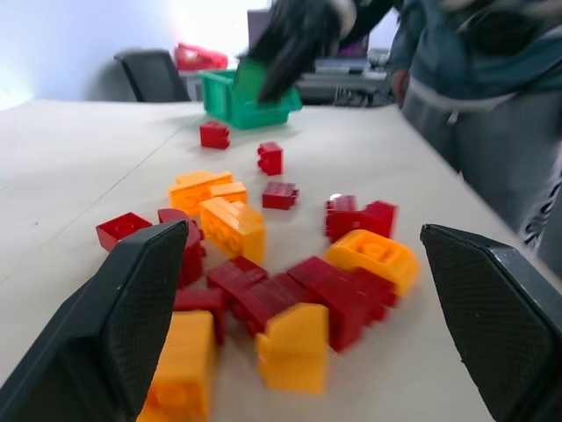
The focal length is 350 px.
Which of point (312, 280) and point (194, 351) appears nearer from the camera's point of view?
point (194, 351)

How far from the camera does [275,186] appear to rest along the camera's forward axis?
14.40 inches

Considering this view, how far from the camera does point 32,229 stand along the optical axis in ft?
1.031

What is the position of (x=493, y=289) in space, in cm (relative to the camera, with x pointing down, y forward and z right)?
(1.6, 7.0, 4.3)

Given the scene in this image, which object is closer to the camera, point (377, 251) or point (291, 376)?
point (291, 376)

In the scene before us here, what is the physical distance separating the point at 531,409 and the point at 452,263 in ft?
0.110

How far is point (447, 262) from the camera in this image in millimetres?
89

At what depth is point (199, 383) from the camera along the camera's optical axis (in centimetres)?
15.3

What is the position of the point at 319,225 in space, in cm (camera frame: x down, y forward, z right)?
(1.2, 33.1, 3.6)

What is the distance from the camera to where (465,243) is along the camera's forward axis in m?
0.081

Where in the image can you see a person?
(474, 79)

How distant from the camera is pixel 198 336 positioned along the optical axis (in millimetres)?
169

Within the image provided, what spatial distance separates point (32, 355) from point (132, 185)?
0.380m

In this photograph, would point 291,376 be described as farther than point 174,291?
Yes

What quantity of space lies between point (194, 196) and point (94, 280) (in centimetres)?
26.5

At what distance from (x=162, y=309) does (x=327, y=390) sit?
0.443ft

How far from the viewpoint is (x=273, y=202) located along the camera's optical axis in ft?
1.159

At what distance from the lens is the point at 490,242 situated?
7.9 cm
